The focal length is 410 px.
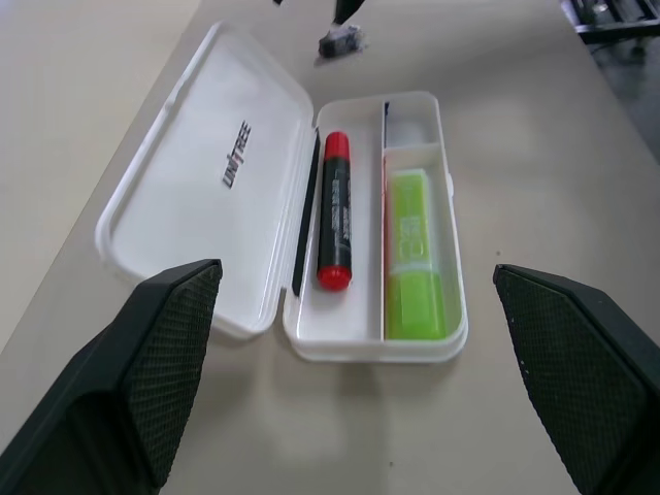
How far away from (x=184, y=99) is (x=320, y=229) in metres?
0.105

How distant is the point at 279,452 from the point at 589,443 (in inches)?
5.83

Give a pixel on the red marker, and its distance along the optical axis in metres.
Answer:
(334,209), 0.251 metres

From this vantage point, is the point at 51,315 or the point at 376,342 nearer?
the point at 376,342

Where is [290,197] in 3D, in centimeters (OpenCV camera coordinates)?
(-2.6, -3.4, 26.9)

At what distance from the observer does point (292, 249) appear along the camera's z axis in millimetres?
248

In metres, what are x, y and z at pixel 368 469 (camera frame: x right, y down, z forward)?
(0.017, 0.095, 0.172)

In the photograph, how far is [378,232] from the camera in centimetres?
24.8

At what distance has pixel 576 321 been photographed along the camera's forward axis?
0.070 m

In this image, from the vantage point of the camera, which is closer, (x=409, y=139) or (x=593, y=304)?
(x=593, y=304)

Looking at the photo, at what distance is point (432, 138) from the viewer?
285 mm

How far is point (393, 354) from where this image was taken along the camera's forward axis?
19.8 centimetres

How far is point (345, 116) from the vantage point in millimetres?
320

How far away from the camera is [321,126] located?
320 millimetres

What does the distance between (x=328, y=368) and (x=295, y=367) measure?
0.057 feet

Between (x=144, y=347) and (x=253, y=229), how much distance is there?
6.95 inches

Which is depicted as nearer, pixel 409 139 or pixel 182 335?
pixel 182 335

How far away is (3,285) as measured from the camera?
30.9 cm
